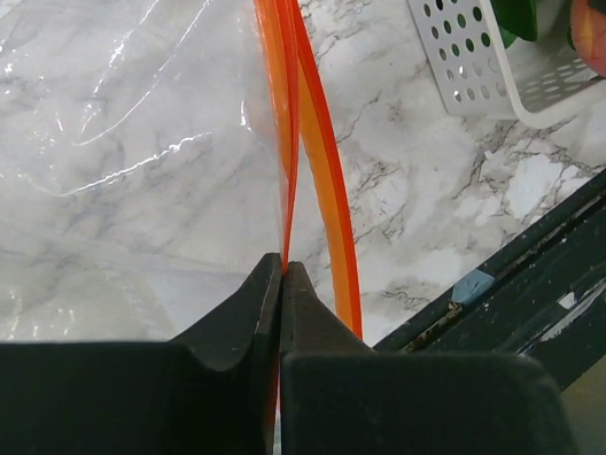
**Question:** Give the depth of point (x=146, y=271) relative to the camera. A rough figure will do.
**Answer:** 29 centimetres

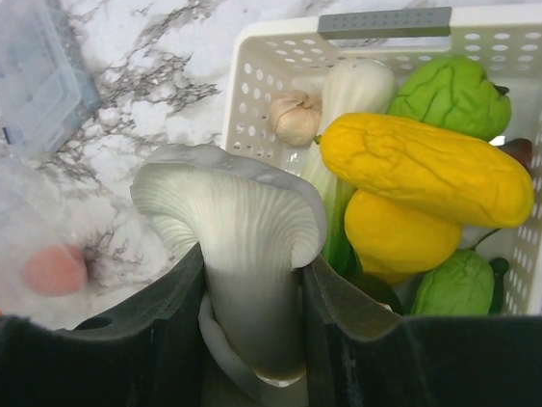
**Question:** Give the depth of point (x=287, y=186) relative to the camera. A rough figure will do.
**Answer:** 11 centimetres

